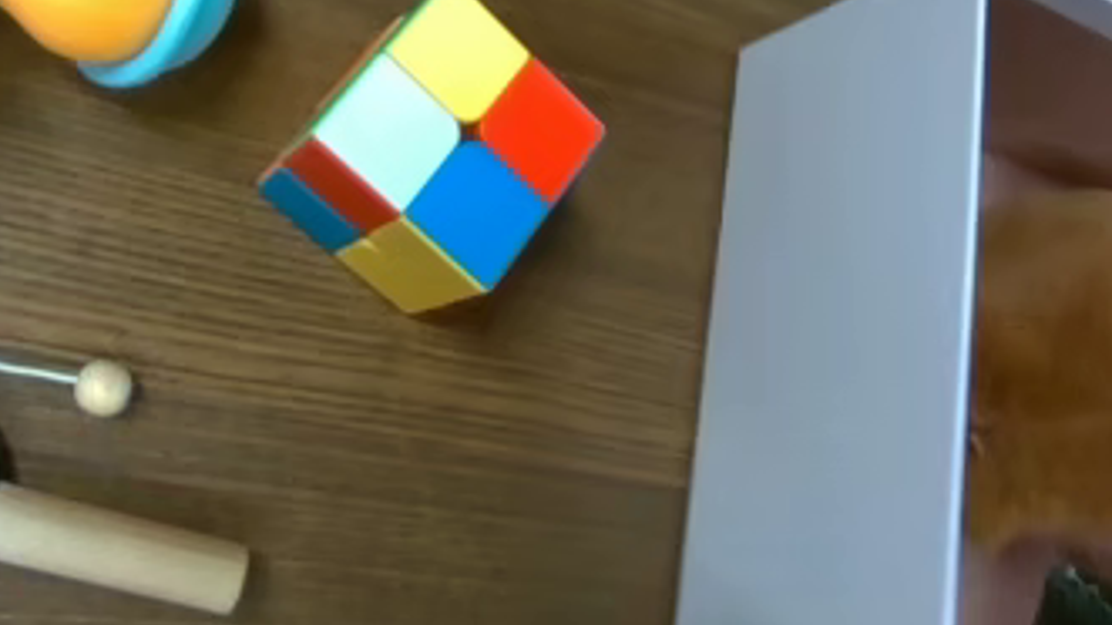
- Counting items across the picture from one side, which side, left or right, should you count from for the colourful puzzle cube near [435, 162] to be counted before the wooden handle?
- right
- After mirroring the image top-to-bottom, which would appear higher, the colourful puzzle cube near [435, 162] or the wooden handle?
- the wooden handle
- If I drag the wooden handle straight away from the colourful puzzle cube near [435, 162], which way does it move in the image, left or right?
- left
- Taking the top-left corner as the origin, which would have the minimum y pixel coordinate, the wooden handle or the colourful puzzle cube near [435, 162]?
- the colourful puzzle cube
